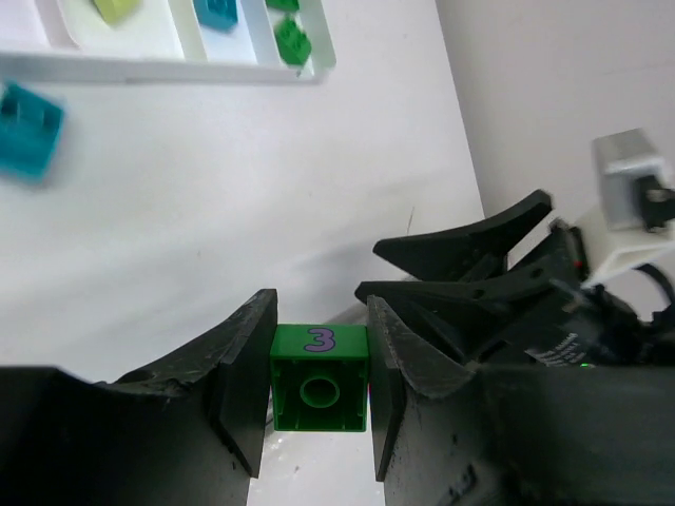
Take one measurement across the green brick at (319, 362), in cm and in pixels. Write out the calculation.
Actual size ≈ 3.5 cm
Edge pixels: (319, 325), (319, 430)
Apparent size = 430 - 325 = 105 px
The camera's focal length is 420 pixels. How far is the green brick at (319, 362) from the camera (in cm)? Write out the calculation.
Distance from the camera = focal length * actual size / apparent size = 420 * 3.5 / 105 = 14.0 cm
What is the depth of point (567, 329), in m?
0.232
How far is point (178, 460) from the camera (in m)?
0.061
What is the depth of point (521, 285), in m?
0.214
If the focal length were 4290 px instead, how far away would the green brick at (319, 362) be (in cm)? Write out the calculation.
Distance from the camera = focal length * actual size / apparent size = 4290 * 3.5 / 105 = 143.0 cm
